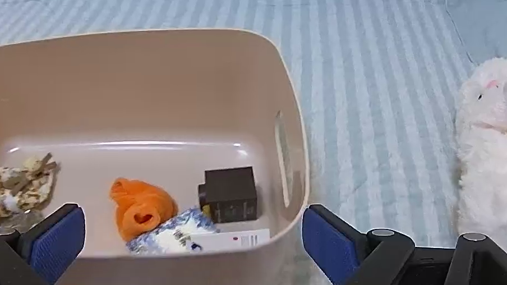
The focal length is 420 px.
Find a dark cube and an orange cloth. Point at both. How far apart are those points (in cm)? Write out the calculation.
Dark cube: at (230, 195), depth ~ 30.8 cm
Orange cloth: at (141, 206), depth ~ 30.9 cm
Gap across the image ~ 6.8 cm
Depth gap = 30.9 - 30.8 = 0.1 cm
Total distance = sqrt(gap across the image**2 + depth gap**2) = sqrt(6.8**2 + 0.1**2) = 6.8 cm
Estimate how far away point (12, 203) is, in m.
0.328
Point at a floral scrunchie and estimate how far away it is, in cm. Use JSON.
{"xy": [12, 189], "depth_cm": 33.2}
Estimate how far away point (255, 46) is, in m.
0.319
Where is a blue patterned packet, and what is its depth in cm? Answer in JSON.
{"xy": [171, 234], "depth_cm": 29.4}
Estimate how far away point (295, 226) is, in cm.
19.3
